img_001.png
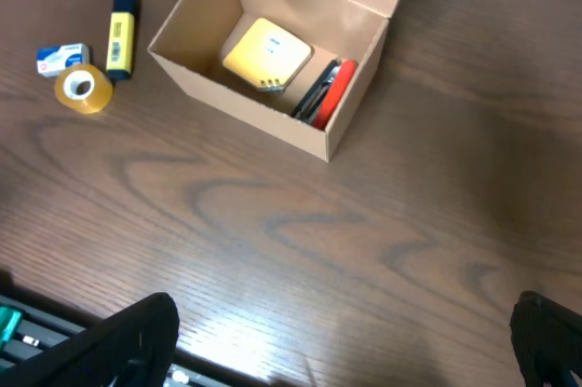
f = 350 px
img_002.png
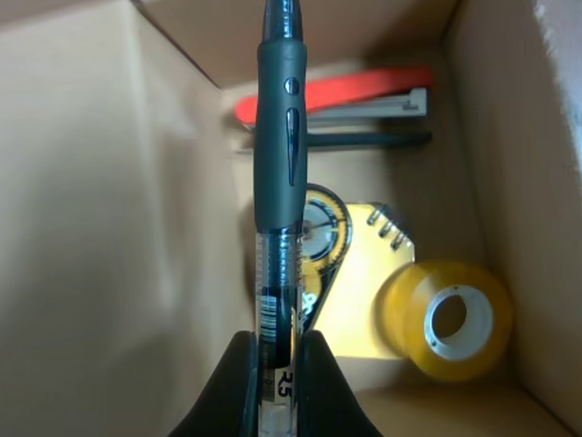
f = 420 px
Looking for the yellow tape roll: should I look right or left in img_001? left
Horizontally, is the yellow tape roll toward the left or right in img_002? right
